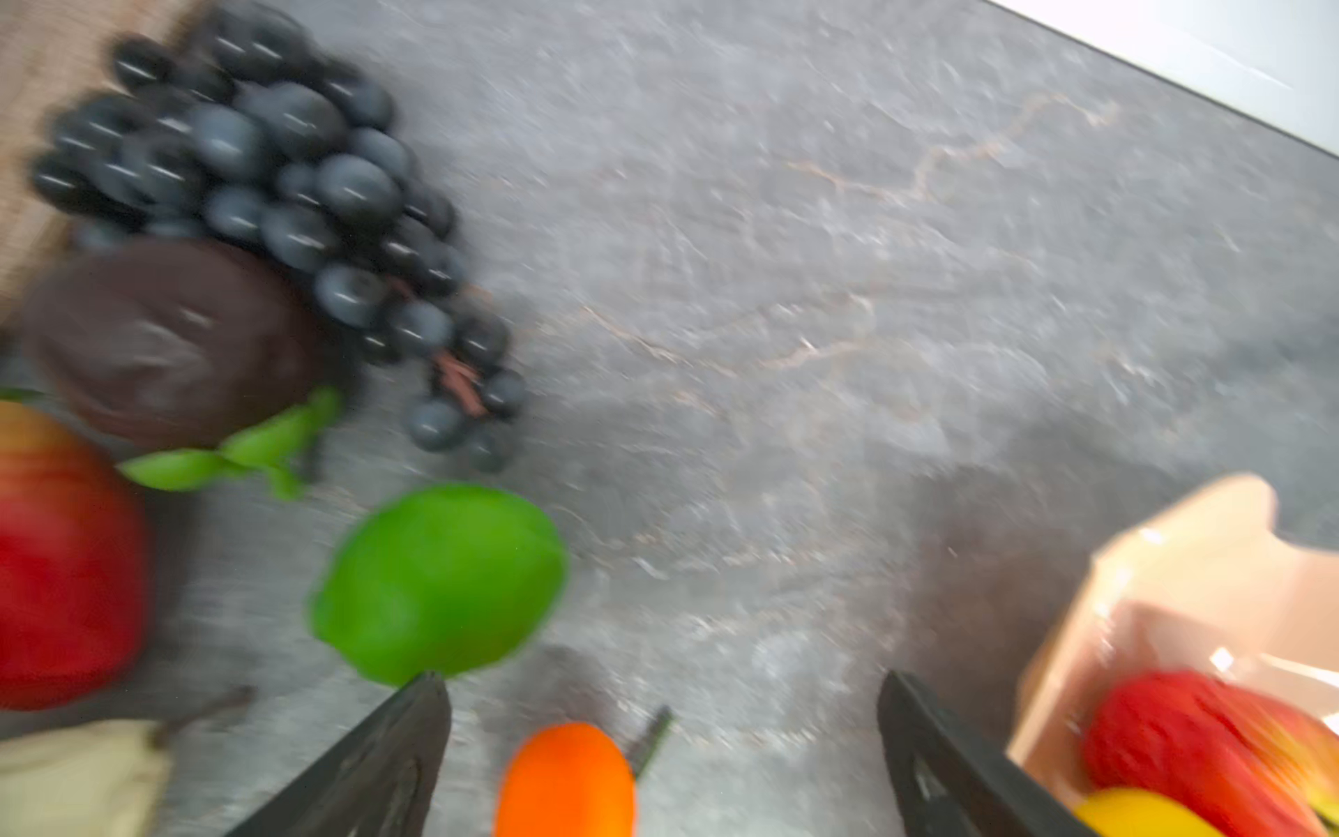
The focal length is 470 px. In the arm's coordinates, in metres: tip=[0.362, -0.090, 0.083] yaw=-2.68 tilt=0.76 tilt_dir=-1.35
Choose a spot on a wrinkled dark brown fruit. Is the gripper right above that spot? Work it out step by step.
Wrinkled dark brown fruit: pixel (169, 335)
Spot straight below the gripper: (613, 637)
Error right in the picture ≈ -0.116 m
Error up in the picture ≈ 0.076 m
Picture right, in the arm's axes = (cos(yaw), sin(yaw)) = (cos(-2.68), sin(-2.68)) = (-0.895, -0.445)
Picture up, in the arm's axes = (-sin(yaw), cos(yaw)) = (0.445, -0.895)
Move = error right · picture right + error up · picture up = -0.116 · (-0.895, -0.445) + 0.076 · (0.445, -0.895) = (0.138, -0.016) m
New position = tip + move = (0.362, -0.090) + (0.138, -0.016) = (0.500, -0.106) m
Distance to move = √(0.138² + (-0.016)²) = 0.139 m
Lined up (within 0.02 m)? 0.139 ≥ 0.02, so no
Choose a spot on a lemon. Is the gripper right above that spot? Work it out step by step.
Lemon: pixel (1123, 812)
Spot straight below the gripper: (613, 637)
Error right in the picture ≈ 0.144 m
Error up in the picture ≈ -0.043 m
Picture right, in the arm's axes = (cos(yaw), sin(yaw)) = (cos(-2.68), sin(-2.68)) = (-0.895, -0.445)
Picture up, in the arm's axes = (-sin(yaw), cos(yaw)) = (0.445, -0.895)
Move = error right · picture right + error up · picture up = 0.144 · (-0.895, -0.445) + (-0.043) · (0.445, -0.895) = (-0.148, -0.026) m
New position = tip + move = (0.362, -0.090) + (-0.148, -0.026) = (0.214, -0.116) m
Distance to move = √((-0.148)² + (-0.026)²) = 0.150 m
Lined up (within 0.02 m)? 0.150 ≥ 0.02, so no
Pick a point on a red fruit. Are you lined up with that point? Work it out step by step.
Red fruit: pixel (1192, 739)
Spot straight below the gripper: (613, 637)
Error right in the picture ≈ 0.176 m
Error up in the picture ≈ -0.027 m
Picture right, in the arm's axes = (cos(yaw), sin(yaw)) = (cos(-2.68), sin(-2.68)) = (-0.895, -0.445)
Picture up, in the arm's axes = (-sin(yaw), cos(yaw)) = (0.445, -0.895)
Move = error right · picture right + error up · picture up = 0.176 · (-0.895, -0.445) + (-0.027) · (0.445, -0.895) = (-0.170, -0.054) m
New position = tip + move = (0.362, -0.090) + (-0.170, -0.054) = (0.192, -0.144) m
Distance to move = √((-0.170)² + (-0.054)²) = 0.178 m
Lined up (within 0.02 m)? 0.178 ≥ 0.02, so no
